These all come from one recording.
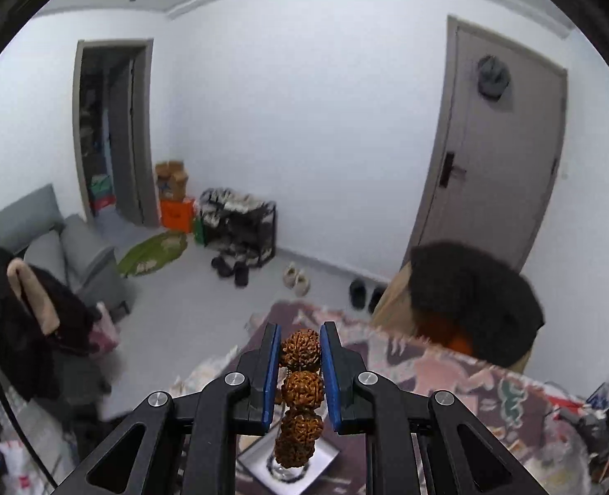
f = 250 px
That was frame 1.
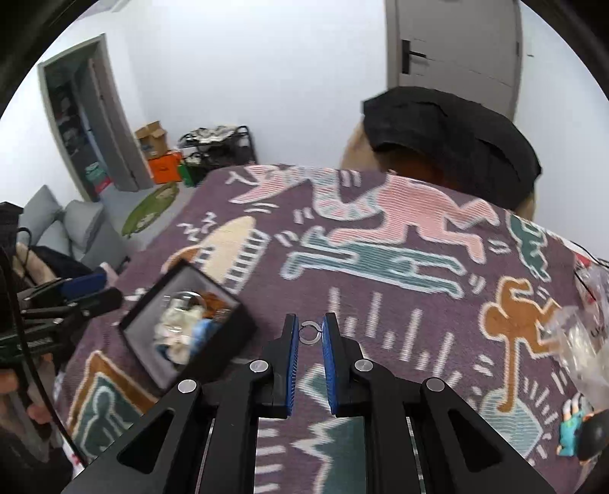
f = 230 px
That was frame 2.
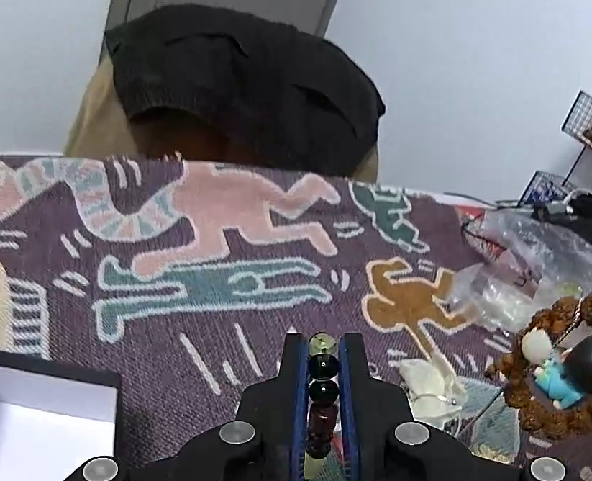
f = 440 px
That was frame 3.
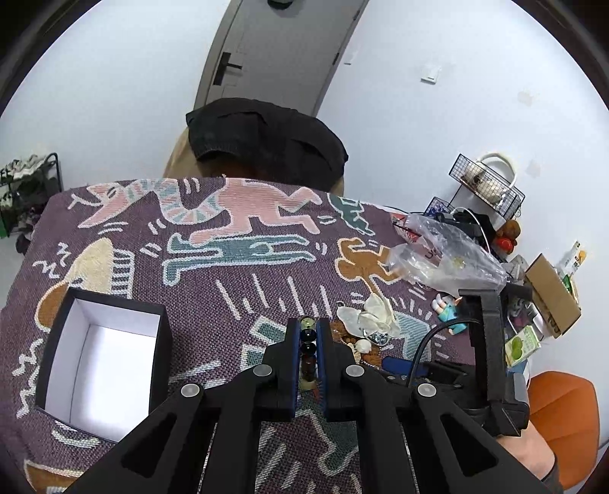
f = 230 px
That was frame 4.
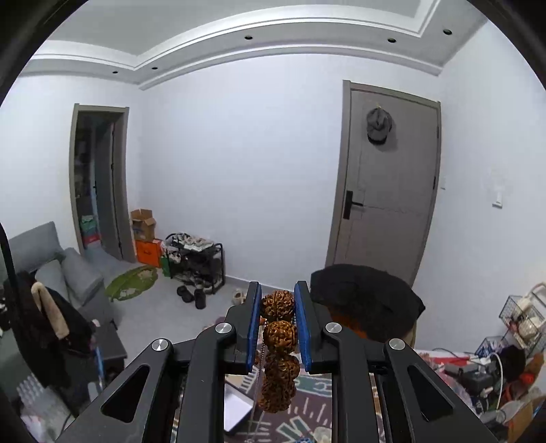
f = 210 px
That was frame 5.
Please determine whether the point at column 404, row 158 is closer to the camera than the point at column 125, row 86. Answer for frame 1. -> Yes.
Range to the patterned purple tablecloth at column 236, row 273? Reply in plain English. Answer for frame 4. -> The depth of the patterned purple tablecloth at column 236, row 273 is 29cm.
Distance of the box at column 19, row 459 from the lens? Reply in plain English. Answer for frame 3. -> The box at column 19, row 459 is at a depth of 21cm.
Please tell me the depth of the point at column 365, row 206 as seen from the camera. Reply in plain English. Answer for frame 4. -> Relative to the camera, the point at column 365, row 206 sits at a depth of 56cm.
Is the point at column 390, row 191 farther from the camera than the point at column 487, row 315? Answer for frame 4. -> Yes.
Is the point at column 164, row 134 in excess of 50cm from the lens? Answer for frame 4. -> Yes.
